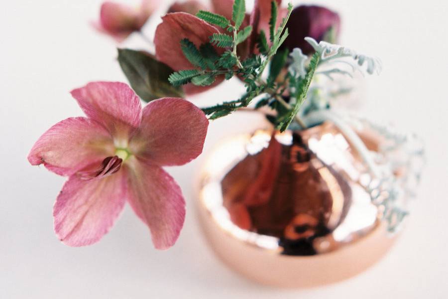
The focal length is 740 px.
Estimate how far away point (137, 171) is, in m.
0.30
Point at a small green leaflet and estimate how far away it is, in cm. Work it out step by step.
Position in the image: (300, 92)
Edge pixels: (282, 130), (318, 53)
Span in the image = sqrt((318 - 282)^2 + (130 - 53)^2) = 85 px
Physical span ≈ 3.1 cm
Distance from the camera = focal length * physical span / span in the image = 740 * 3.1 / 85 = 27.0 cm
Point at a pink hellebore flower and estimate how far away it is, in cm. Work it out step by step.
Position in the image: (120, 161)
Edge pixels: (55, 221), (187, 101)
Span in the image = sqrt((187 - 55)^2 + (221 - 101)^2) = 178 px
Physical span ≈ 6.9 cm
Distance from the camera = focal length * physical span / span in the image = 740 * 6.9 / 178 = 28.7 cm
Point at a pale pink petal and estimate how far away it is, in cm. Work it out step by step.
Position in the image: (156, 201)
Edge pixels: (133, 156), (173, 244)
Span in the image = sqrt((173 - 133)^2 + (244 - 156)^2) = 97 px
Physical span ≈ 3.8 cm
Distance from the camera = focal length * physical span / span in the image = 740 * 3.8 / 97 = 29.0 cm
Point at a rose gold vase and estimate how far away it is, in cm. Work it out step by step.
Position in the image: (297, 205)
Edge pixels: (197, 207), (406, 195)
Span in the image = sqrt((406 - 197)^2 + (207 - 195)^2) = 209 px
Physical span ≈ 10.4 cm
Distance from the camera = focal length * physical span / span in the image = 740 * 10.4 / 209 = 36.8 cm
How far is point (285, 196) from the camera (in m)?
0.36
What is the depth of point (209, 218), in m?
0.38
